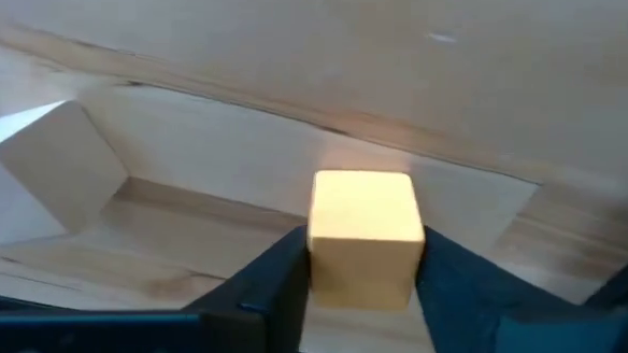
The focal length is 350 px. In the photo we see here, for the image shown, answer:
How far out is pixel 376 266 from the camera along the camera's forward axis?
0.302 feet

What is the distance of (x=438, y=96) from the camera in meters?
0.09

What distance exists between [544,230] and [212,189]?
117 millimetres

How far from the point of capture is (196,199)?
0.13 meters

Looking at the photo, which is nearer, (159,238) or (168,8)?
(168,8)

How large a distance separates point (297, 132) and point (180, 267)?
0.09 meters

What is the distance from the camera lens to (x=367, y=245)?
0.291 ft

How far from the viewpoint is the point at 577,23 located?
79 millimetres

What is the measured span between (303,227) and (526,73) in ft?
0.24

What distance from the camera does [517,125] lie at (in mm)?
96

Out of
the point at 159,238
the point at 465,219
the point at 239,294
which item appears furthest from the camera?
the point at 159,238

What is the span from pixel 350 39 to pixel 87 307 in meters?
0.18

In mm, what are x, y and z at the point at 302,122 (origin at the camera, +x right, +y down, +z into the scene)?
(-3, -16, 103)

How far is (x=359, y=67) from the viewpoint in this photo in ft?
0.30

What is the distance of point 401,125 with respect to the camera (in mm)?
100

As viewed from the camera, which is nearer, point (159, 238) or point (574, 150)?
point (574, 150)

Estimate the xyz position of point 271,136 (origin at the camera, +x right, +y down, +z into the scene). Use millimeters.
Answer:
(-13, -12, 107)

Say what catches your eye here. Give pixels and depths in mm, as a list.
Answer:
- orange block (364, 238): 88 mm
- tan block (62, 179): 97 mm
